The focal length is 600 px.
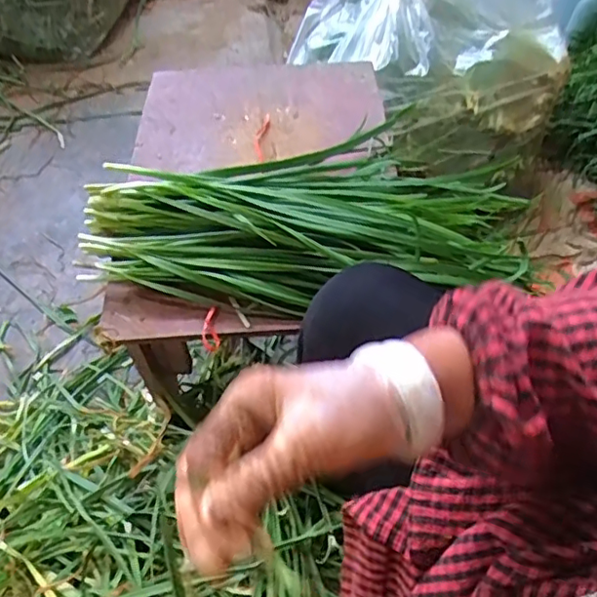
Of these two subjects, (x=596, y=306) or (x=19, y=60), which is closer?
(x=596, y=306)

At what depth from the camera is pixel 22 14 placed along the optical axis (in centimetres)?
126.9

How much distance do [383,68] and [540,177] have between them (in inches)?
18.34

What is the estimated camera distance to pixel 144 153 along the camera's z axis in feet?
2.483

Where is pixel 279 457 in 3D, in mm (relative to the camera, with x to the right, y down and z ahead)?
(-9, 74, 280)

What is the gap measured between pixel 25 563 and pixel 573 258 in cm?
95.7

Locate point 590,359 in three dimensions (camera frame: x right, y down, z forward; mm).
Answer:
(154, 32, 317)

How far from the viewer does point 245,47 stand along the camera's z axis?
1.327 meters

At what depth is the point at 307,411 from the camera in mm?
290

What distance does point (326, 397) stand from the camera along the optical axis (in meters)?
0.292

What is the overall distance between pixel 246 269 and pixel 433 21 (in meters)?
0.582

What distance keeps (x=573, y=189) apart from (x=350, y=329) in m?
0.879

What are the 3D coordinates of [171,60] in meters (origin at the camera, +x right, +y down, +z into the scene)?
(-0.281, -0.524, 1.327)

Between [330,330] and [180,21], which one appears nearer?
[330,330]

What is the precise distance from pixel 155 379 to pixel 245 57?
0.875m

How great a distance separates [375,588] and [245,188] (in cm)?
39.3

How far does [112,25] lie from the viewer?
135.3 cm

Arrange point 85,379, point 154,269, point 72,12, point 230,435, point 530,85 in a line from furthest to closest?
point 72,12 → point 530,85 → point 85,379 → point 154,269 → point 230,435

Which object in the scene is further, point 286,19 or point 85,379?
point 286,19

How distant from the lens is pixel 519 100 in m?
1.031

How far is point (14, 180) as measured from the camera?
1.167m

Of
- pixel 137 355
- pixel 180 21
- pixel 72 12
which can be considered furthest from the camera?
pixel 180 21

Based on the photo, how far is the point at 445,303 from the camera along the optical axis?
13.83 inches
